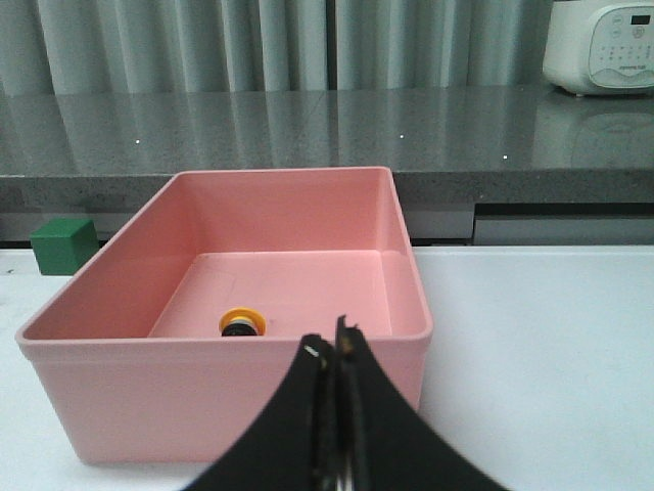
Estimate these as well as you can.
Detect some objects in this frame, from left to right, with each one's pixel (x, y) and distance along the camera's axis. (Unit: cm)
1. green block: [61, 247]; 55.9 cm
2. pink plastic bin: [172, 340]; 28.4 cm
3. yellow and black round object: [238, 321]; 41.1 cm
4. white rice cooker: [594, 46]; 86.0 cm

